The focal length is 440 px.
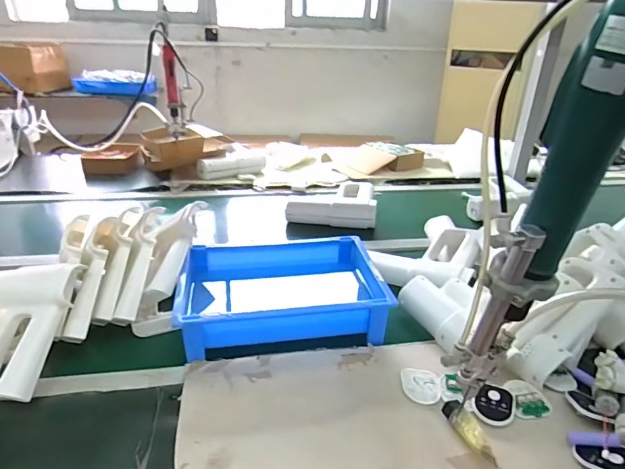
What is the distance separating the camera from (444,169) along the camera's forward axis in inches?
63.05

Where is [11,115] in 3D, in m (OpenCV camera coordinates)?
(-1.004, -0.395, 1.469)

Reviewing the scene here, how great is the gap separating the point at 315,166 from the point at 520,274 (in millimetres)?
1254

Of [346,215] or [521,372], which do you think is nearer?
[521,372]

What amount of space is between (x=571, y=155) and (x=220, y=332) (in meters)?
0.479

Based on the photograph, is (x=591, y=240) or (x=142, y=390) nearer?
(x=142, y=390)

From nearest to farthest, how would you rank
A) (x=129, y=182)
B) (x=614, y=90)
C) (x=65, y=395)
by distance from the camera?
1. (x=614, y=90)
2. (x=65, y=395)
3. (x=129, y=182)

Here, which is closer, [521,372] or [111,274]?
[521,372]

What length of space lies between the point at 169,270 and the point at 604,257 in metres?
0.649

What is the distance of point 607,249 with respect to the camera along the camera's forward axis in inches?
25.67

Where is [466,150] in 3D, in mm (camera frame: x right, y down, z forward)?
(533, -291, 1527)

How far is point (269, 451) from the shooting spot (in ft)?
1.607

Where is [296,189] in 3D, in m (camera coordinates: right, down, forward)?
(-0.045, -0.130, 1.277)

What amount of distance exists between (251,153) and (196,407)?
104.8cm

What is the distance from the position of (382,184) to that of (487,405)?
922 millimetres

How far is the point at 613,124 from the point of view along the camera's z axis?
0.806 ft

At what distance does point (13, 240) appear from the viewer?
4.700ft

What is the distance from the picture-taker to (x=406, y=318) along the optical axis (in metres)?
0.734

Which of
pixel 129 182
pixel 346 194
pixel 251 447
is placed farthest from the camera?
pixel 129 182

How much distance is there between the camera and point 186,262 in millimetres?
707

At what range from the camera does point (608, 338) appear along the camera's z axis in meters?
0.661

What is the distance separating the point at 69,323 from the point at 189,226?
0.223 metres

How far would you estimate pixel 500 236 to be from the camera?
27.1cm
